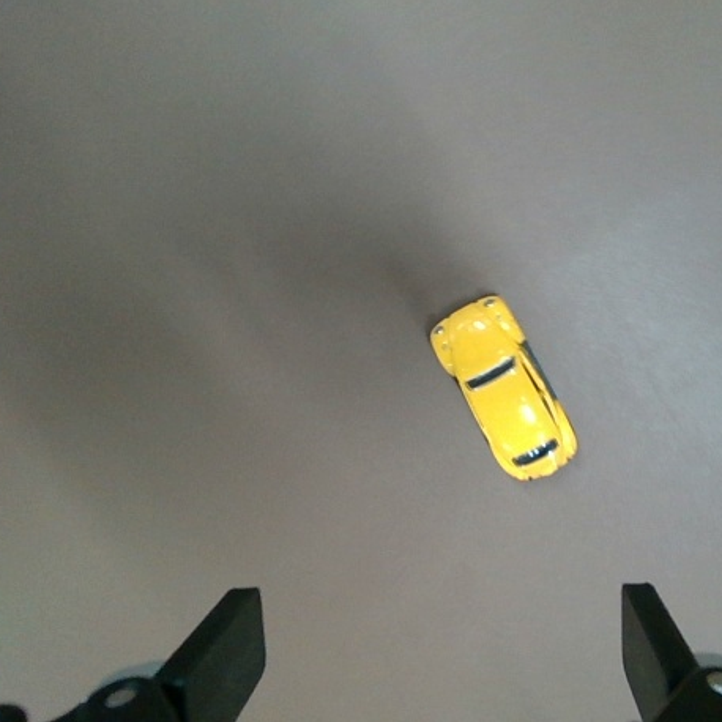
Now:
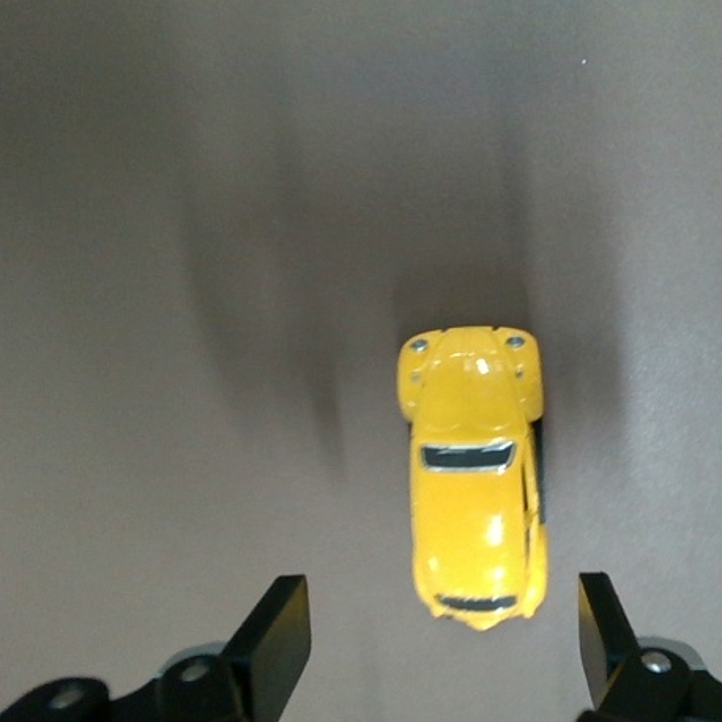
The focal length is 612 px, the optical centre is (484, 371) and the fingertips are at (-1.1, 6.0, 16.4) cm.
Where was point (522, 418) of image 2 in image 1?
[511, 341]
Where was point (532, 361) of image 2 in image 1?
[503, 310]
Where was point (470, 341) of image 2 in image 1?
[465, 314]
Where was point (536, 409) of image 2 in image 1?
[518, 334]
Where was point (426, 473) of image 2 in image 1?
[473, 393]
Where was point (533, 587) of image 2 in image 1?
[564, 431]
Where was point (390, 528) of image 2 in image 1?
[470, 439]
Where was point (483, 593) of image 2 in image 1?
[536, 444]
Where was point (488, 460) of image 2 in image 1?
[503, 369]
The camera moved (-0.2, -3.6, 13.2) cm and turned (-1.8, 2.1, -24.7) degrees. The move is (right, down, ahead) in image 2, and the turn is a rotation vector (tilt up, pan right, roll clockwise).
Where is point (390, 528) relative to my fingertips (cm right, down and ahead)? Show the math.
Match in image 1: (470, 439)
Lens distortion: small
Corrected for the turn = (470, 439) rotated by (1.8, -2.1, 24.7) degrees = (425, 404)
Shift in y = 404 − 528 = -124 px
Pixels from centre = 404 − 371 = 33 px
Depth = (focal length × move down − pixels from centre × move ahead) / shift = (612 × (-3.6) − 33 × 13.2) / (-124) = (-2203.2 − 435.6) / (-124) = -2638.8 / (-124) = 21.3 cm
Right of the camera = (x − centre x) × depth / focal length = (390 − 484) × 21.3 / 612 = -3.3 cm
Down from the camera = (y − centre y) × depth / focal length = (528 − 371) × 21.3 / 612 = 5.5 cm
Offset = (right, down, depth) − fingertips = (-3.3, 5.5, 21.3) − (-1.1, 6.0, 16.4) = (-2.2, -0.5, 4.9) cm
Between the fingers? no
